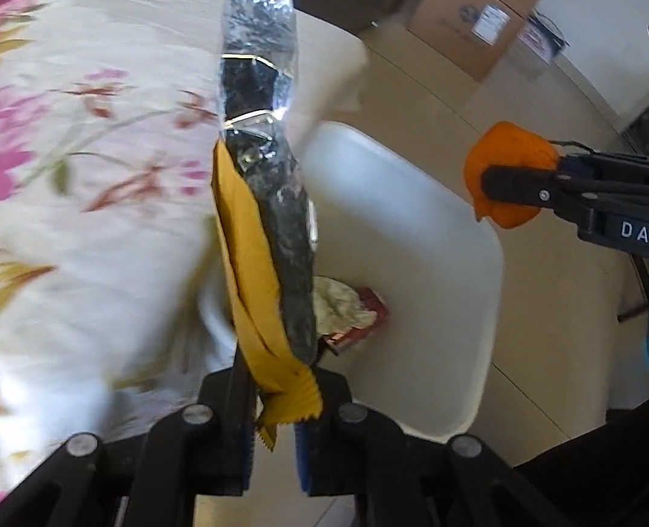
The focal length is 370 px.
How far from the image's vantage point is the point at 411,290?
0.431m

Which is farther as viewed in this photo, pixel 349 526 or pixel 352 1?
pixel 352 1

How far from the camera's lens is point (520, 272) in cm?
76.7

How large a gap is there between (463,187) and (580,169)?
650 millimetres

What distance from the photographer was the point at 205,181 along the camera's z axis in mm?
185

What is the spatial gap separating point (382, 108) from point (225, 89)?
787mm

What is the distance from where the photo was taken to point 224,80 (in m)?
0.080

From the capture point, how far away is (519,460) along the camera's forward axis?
22.60 inches

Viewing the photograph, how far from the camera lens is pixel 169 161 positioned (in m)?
0.184

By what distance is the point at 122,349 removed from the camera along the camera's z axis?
0.136 metres

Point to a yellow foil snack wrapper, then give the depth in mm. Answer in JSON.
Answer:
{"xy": [266, 208], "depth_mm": 78}

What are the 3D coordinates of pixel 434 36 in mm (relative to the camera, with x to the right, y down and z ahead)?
(398, -753, 1052)

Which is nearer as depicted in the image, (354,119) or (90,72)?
(90,72)

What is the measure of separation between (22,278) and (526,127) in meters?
1.393

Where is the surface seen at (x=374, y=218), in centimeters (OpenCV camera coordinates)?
(5.4, -4.7, 39.1)

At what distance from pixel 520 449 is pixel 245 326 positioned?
2.399 feet

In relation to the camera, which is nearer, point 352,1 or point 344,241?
point 344,241

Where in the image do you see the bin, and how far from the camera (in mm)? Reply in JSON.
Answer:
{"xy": [412, 256], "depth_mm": 403}

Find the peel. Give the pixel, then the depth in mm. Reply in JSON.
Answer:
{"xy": [505, 143], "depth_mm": 175}

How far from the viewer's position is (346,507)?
16.92 inches
